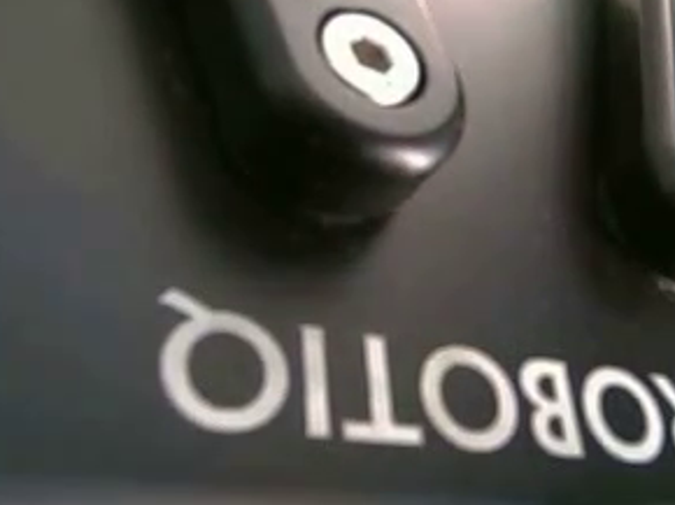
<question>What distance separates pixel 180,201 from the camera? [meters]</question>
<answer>0.070m</answer>
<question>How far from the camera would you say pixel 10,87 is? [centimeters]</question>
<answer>6.9cm</answer>
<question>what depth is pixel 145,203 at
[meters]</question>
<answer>0.069m</answer>
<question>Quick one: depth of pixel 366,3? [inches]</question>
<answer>3.0in</answer>
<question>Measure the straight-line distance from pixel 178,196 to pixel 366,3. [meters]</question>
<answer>0.022m</answer>
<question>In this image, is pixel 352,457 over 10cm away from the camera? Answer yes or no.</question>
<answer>no</answer>
